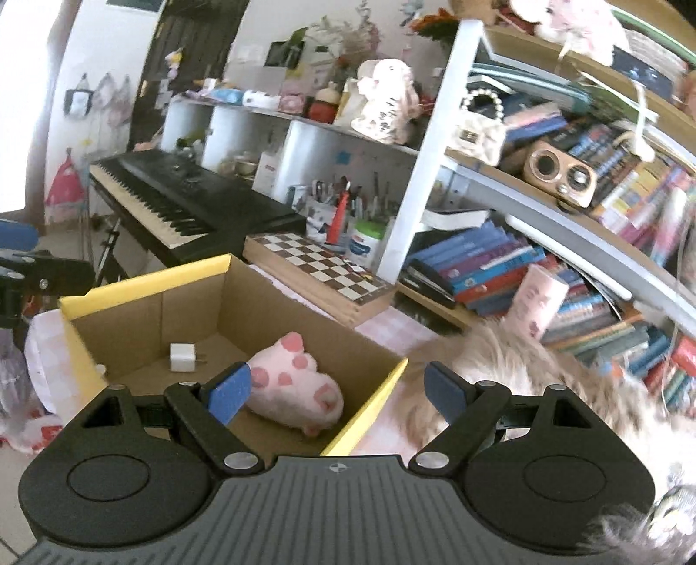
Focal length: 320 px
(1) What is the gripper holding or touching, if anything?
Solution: The gripper doesn't appear to be holding anything.
(2) Which one is farther, camera-wise: the point near x=296, y=383 or the wooden chessboard near x=322, y=270?
Solution: Farther: the wooden chessboard
(3) need distance the surface at x=143, y=200 to the point near x=296, y=383
[m] Roughly is fine.
Solution: About 0.71 m, straight-line.
(4) How far does the white charger plug near x=182, y=357 lie from the point of view of this shot (m)? Roughly is fine.
Solution: Close to 0.32 m.
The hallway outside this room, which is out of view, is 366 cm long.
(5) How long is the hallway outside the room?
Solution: 366 cm
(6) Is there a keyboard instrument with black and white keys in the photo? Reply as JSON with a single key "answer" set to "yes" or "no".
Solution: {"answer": "yes"}
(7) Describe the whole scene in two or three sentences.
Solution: An open cardboard box with yellow edges sits on a checked cloth, with a pink-spotted plush toy and a small white plug inside it. Behind it are a chessboard, a piano-style keyboard and shelves crowded with books, toys and ornaments. A dark gripper is at the bottom of the view, and something pale and furry lies on the right.
